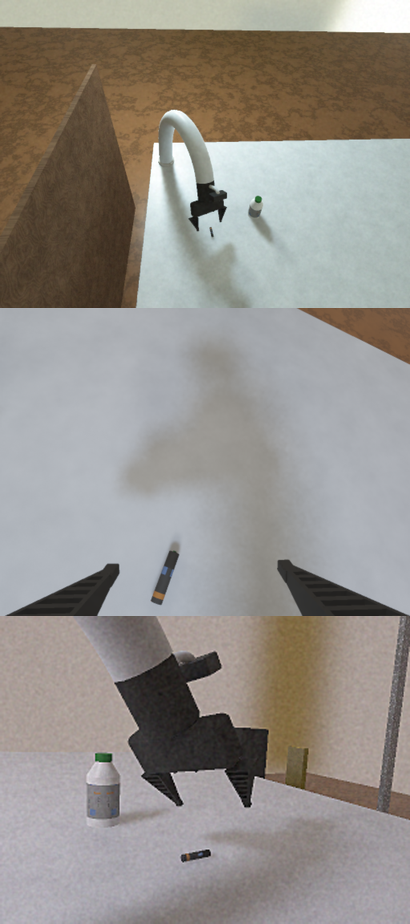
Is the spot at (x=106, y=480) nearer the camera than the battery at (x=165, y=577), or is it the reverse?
The battery at (x=165, y=577).
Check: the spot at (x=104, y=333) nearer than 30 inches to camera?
Yep.
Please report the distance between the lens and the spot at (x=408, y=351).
72.6 inches.
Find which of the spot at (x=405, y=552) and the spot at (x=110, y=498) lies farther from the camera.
The spot at (x=405, y=552).
